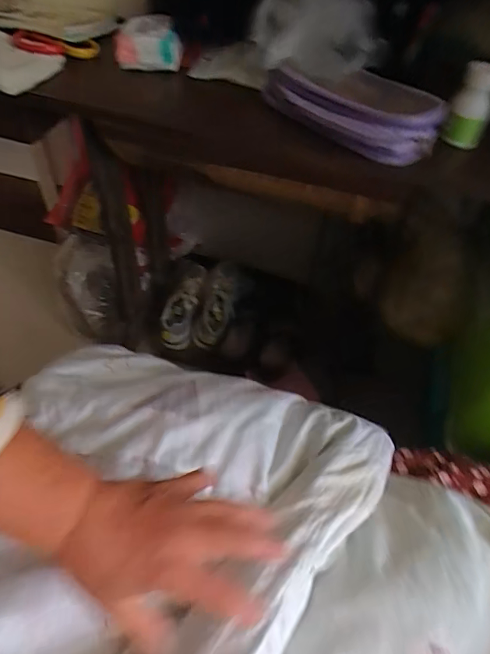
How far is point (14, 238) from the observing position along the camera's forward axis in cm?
143.8

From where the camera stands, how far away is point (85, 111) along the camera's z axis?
0.545 metres

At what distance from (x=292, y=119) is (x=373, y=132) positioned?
0.356 feet

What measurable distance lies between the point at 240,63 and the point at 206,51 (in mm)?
72

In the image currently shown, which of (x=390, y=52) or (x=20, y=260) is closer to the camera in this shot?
(x=390, y=52)

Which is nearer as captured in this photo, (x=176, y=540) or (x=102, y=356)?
(x=176, y=540)

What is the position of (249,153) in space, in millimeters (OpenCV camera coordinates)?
(6, -244, 617)

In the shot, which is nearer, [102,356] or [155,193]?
[102,356]

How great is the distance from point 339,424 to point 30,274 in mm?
1130

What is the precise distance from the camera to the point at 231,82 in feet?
1.939

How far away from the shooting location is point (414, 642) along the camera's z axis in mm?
413

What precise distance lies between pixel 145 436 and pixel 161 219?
743 mm

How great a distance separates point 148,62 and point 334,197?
0.314 meters

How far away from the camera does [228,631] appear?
1.231ft

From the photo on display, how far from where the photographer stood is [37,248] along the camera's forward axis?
4.508 ft

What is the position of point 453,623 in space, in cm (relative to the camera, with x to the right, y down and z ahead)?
(19.3, 27.5, 42.1)

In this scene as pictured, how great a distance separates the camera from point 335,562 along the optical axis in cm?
46.6

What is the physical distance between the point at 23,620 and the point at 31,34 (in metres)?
0.682

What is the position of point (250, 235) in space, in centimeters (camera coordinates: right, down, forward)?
(1.4, -24.6, 118.2)

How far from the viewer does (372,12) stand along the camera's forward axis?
51.2 centimetres

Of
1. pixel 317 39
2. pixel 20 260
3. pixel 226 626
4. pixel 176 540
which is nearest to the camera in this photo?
pixel 176 540

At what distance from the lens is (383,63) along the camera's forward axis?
542 mm

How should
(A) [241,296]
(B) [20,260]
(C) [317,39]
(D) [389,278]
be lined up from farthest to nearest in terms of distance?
(B) [20,260] → (A) [241,296] → (D) [389,278] → (C) [317,39]
